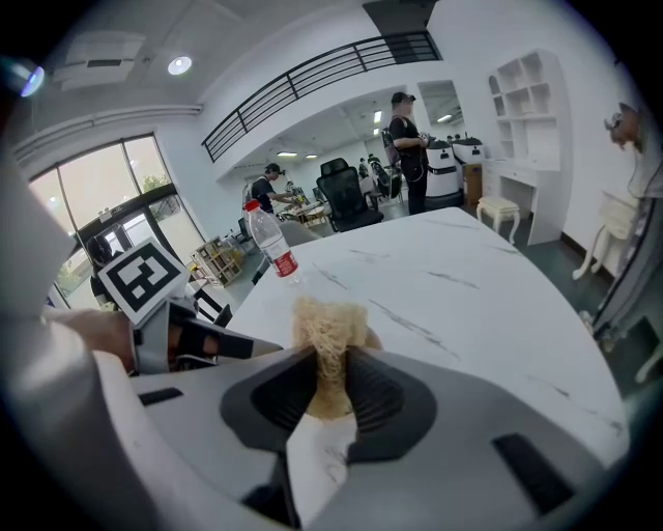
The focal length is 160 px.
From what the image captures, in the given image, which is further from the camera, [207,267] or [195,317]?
[207,267]

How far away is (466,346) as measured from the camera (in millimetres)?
147

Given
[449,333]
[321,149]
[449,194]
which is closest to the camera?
[449,333]

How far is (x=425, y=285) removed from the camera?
252 mm

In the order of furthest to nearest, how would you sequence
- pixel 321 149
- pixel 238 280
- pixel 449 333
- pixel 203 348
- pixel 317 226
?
pixel 321 149
pixel 317 226
pixel 238 280
pixel 449 333
pixel 203 348

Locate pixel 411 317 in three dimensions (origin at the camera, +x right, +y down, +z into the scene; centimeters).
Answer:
(11.7, 7.4, 21.5)

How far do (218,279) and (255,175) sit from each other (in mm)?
4252

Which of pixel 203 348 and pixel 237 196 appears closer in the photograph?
pixel 203 348

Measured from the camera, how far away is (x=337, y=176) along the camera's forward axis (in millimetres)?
1708

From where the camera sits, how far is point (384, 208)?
3.154m

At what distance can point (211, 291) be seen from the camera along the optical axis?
9.095 feet

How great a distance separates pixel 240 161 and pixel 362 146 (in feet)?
15.618

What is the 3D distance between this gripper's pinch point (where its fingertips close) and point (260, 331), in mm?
256

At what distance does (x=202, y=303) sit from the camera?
2217mm

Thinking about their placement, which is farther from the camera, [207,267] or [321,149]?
[321,149]

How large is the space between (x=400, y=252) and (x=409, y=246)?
0.033 metres

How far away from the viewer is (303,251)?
0.566 metres

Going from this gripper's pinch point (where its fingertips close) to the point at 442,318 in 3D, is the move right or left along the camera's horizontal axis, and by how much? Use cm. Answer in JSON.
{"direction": "right", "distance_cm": 16.3}

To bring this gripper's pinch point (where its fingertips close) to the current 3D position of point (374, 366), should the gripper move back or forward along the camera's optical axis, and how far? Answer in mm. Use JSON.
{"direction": "back", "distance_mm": 35}

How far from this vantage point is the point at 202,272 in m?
2.678

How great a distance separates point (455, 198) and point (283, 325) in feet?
9.217

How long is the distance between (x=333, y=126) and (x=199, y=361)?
202.71 inches

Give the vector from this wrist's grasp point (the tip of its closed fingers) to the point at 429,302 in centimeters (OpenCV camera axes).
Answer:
(15.9, 0.0, 11.6)

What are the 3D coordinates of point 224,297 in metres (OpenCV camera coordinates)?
(-1.916, 0.498, 2.394)

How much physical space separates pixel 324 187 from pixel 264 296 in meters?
1.711

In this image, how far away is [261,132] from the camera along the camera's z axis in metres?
2.721

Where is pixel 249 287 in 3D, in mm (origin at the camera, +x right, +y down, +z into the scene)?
(-1366, 309, 2340)
